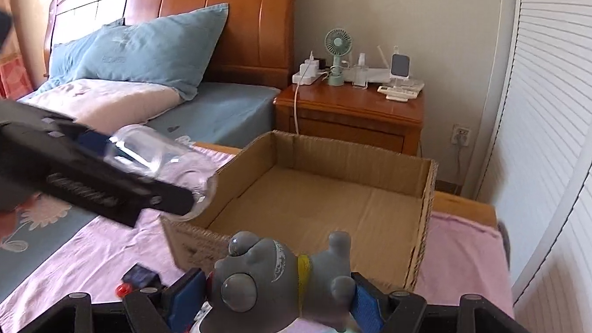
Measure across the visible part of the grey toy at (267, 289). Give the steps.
True span ≈ 5.7 cm
Edges: (208, 289), (354, 289)
Span in pixels = 354 - 208 = 146 px
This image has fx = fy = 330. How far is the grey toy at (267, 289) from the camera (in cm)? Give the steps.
Depth = focal length · true span / span in pixels = 330 · 5.7 / 146 = 12.9 cm
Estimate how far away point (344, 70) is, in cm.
112.2
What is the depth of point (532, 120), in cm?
71.1
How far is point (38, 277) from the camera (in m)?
0.344
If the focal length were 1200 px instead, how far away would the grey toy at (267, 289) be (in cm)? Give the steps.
Depth = focal length · true span / span in pixels = 1200 · 5.7 / 146 = 46.8 cm
